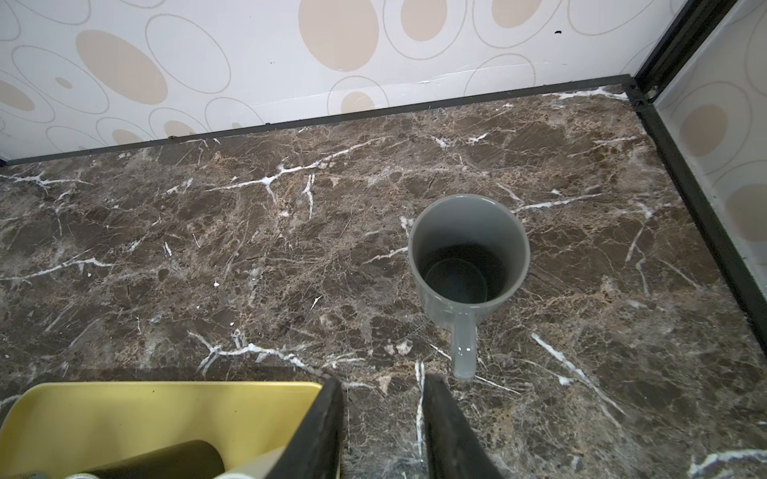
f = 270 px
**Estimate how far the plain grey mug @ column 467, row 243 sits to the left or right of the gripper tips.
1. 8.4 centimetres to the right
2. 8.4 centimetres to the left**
1.

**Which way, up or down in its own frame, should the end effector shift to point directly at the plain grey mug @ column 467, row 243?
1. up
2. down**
2.

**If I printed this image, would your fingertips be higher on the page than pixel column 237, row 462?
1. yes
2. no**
1.

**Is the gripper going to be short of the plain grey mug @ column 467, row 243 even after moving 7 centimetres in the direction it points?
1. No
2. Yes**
2.

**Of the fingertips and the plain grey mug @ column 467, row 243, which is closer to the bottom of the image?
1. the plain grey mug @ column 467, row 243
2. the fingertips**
2.

